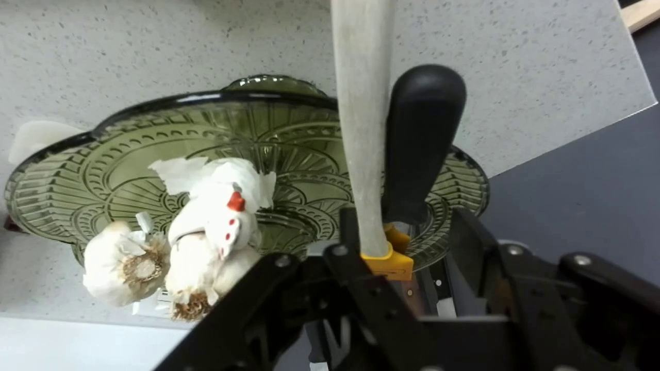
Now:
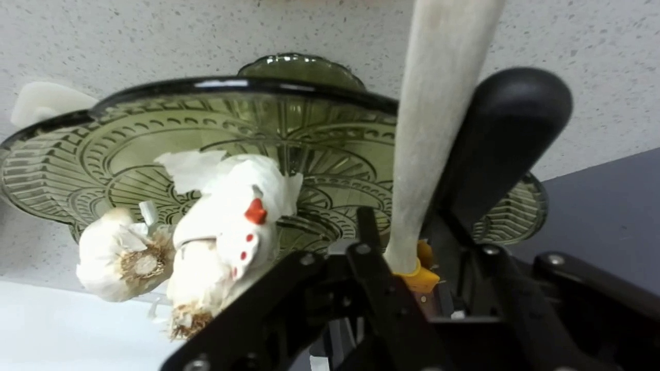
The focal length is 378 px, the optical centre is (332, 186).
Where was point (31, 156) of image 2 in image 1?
[41, 178]
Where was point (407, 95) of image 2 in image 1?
[340, 93]
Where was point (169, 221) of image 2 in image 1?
[163, 230]
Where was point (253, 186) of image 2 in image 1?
[233, 184]
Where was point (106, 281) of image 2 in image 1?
[111, 286]
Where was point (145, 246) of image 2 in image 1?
[144, 251]
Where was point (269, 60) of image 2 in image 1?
[242, 82]
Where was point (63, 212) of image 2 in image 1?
[66, 232]
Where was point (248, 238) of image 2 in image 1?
[231, 222]
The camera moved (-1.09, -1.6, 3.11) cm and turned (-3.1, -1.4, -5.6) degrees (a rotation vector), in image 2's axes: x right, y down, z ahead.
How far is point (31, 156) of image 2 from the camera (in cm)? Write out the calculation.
Same point in image 1: (41, 178)
Lens distortion: small
With the camera's turn undone = (41, 178) rotated by (3.1, 1.4, 5.6) degrees = (57, 130)
Shift in x = 57 − 31 = 26 px
Pixels from centre = 57 − 332 = -275 px
Depth = (focal length × move right − pixels from centre × move ahead) ÷ shift = (378 × (-1.09) − (-275) × 3.11) ÷ 26 = (-412.02 − (-855.25)) ÷ 26 = 443.23 ÷ 26 = 17.0 cm
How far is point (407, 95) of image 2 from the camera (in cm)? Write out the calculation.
Same point in image 1: (340, 93)
Lens distortion: small
With the camera's turn undone = (340, 93) rotated by (3.1, 1.4, 5.6) degrees = (360, 73)
Shift in x = 360 − 407 = -47 px
Pixels from centre = 360 − 332 = 28 px
Depth = (focal length × move right − pixels from centre × move ahead) ÷ shift = (378 × (-1.09) − 28 × 3.11) ÷ (-47) = (-412.02 − 87.08) ÷ (-47) = -499.1 ÷ (-47) = 10.6 cm
